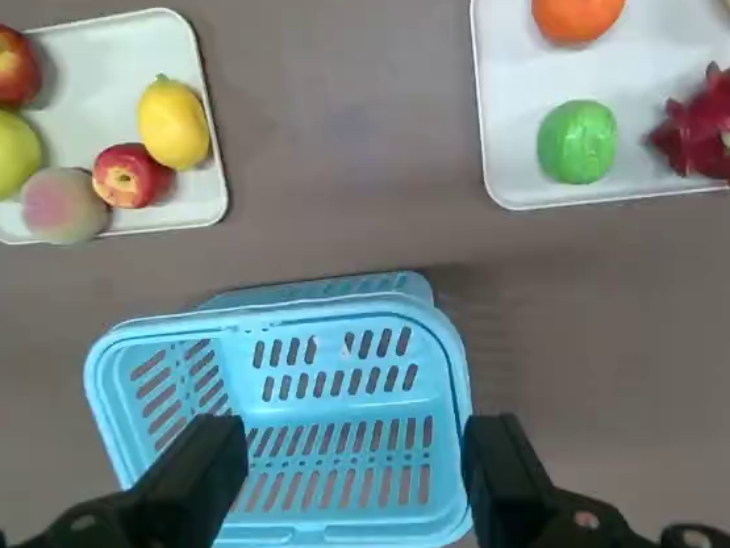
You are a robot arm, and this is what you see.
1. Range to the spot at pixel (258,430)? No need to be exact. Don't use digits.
Sixty-two centimetres
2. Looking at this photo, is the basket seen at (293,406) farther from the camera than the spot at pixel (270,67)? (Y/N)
Y
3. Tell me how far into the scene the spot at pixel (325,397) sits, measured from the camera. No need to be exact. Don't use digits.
Sixty-one centimetres
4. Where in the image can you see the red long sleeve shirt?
Not in view
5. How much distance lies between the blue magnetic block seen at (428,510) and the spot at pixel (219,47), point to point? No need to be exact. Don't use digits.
Blue magnetic block not visible
